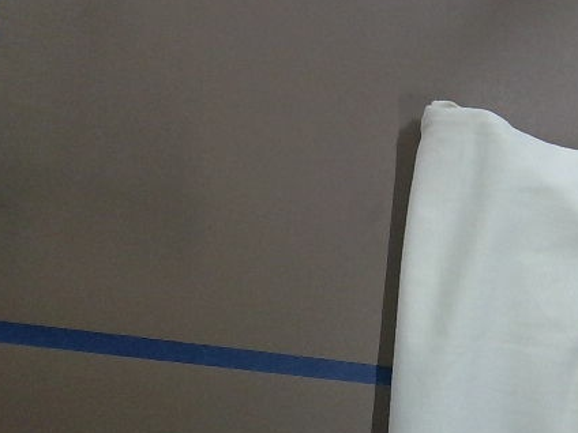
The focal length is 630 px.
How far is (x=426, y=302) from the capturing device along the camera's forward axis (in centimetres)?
33.6

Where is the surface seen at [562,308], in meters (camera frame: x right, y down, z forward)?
(0.153, 0.052, 0.346)

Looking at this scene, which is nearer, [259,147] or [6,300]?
[6,300]

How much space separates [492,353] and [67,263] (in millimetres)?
224

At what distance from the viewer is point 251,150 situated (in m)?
0.348

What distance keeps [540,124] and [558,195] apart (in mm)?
46

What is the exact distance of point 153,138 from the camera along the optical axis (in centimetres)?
34.2

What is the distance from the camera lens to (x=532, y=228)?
14.05 inches

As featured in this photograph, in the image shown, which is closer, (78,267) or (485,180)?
(78,267)

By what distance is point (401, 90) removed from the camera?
36.8 centimetres

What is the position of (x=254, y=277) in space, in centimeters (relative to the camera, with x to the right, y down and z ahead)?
(-1.8, 3.2, 33.2)

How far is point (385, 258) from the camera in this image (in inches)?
13.52

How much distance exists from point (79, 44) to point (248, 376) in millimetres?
198

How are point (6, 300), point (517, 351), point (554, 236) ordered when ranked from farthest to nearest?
1. point (554, 236)
2. point (517, 351)
3. point (6, 300)

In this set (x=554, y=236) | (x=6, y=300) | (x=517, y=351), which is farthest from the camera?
(x=554, y=236)

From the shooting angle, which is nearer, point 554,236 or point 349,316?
point 349,316

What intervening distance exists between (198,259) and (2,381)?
0.347 ft

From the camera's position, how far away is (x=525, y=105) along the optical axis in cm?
37.8

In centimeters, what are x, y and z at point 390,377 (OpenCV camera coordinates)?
(5.3, 8.5, 32.9)

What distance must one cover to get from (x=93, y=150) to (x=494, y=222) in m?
0.222

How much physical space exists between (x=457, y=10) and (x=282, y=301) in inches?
8.28

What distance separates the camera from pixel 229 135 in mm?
348

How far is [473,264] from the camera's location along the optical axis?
13.59 inches
